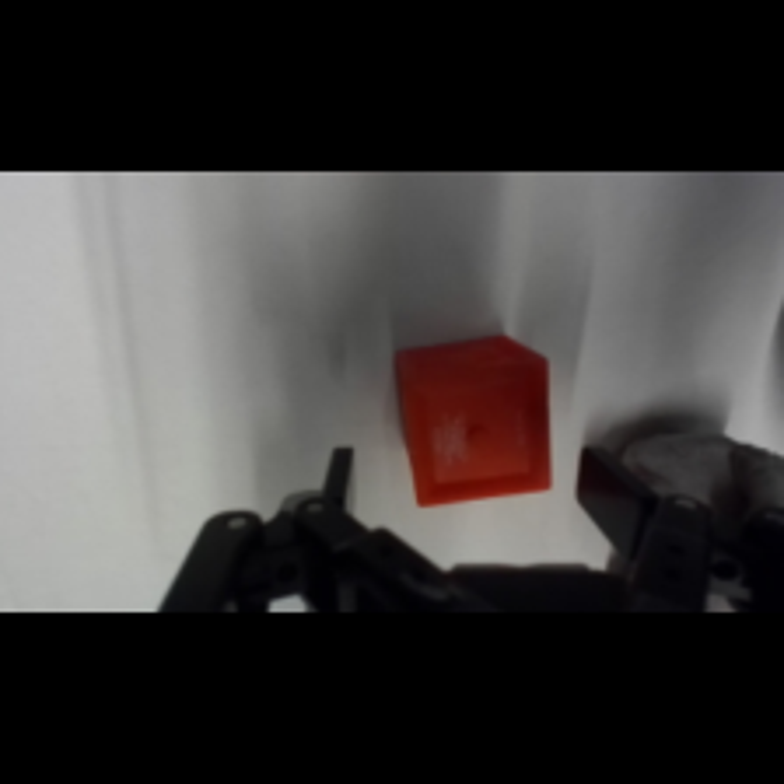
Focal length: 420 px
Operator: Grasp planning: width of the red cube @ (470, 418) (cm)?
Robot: About 5.4 cm across.
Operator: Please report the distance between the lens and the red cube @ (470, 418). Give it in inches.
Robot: Roughly 6.3 in.
